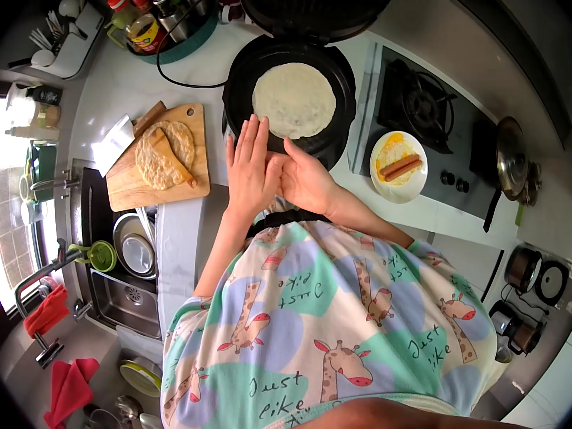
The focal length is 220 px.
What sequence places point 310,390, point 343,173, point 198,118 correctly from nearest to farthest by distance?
point 310,390, point 198,118, point 343,173

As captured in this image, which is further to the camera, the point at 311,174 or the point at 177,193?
the point at 177,193

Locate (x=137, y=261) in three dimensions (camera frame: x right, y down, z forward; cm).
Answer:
(-56.5, 17.7, 68.2)

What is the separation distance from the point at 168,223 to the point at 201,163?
201 millimetres

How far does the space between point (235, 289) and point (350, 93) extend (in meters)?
0.497

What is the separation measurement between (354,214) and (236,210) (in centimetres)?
19.6

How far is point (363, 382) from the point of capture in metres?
0.133

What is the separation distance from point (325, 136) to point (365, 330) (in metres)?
0.449

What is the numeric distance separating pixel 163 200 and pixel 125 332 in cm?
65.4

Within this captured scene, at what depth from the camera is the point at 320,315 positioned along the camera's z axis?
0.649 feet

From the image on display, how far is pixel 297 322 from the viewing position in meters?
0.198

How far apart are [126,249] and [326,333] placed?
80.7 cm

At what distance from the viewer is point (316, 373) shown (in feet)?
0.491

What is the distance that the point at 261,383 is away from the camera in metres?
0.149

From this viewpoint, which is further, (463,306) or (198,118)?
(198,118)

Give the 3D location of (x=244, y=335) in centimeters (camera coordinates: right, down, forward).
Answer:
(-4.3, 12.1, 19.5)

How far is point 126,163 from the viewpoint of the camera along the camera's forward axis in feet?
1.637

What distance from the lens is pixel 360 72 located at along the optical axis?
1.712 ft

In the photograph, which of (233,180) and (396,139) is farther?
(396,139)

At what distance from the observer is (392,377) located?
0.130m

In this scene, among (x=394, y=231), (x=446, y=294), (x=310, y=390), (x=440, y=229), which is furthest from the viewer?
(x=440, y=229)

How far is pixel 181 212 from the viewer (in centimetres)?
56.3

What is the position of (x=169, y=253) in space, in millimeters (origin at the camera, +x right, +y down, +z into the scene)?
(-347, 116, 583)
